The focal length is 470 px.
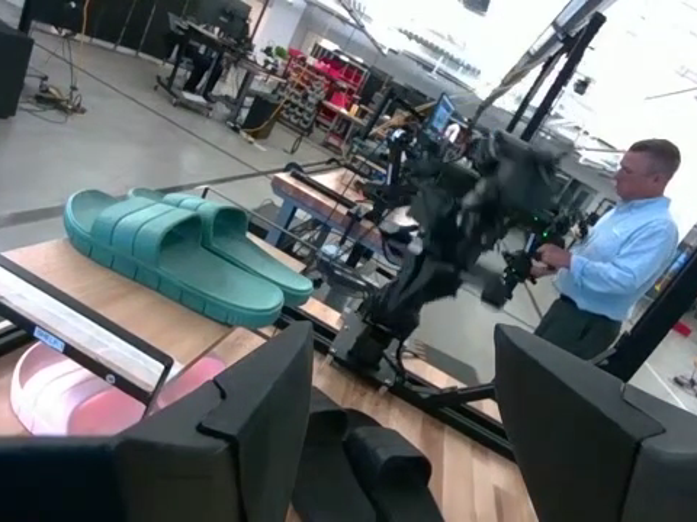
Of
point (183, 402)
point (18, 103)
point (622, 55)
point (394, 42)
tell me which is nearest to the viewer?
point (183, 402)

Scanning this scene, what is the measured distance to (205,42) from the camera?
16.192ft

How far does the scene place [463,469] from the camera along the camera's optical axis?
0.72 meters

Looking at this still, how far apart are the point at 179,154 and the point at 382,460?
414.4 cm

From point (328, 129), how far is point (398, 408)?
14.911ft

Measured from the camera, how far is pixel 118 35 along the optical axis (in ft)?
16.88

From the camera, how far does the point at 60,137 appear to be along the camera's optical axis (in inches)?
133.05

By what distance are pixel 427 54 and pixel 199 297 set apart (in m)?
4.77

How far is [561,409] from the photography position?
2.86 inches

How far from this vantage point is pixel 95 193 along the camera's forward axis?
545 mm

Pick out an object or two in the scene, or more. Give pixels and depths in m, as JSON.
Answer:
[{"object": "light blue shirt", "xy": [620, 248], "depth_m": 1.772}]

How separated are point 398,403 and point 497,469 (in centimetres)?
19.4

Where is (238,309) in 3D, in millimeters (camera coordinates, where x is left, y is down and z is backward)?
(111, 50, -484)

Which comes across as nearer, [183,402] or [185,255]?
[183,402]

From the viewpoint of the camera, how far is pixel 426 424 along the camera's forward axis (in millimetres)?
786

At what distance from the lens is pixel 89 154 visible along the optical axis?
11.044 ft

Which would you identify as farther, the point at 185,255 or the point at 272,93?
the point at 272,93

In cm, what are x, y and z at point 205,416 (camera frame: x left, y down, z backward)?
(1.9, 2.1, -6.4)
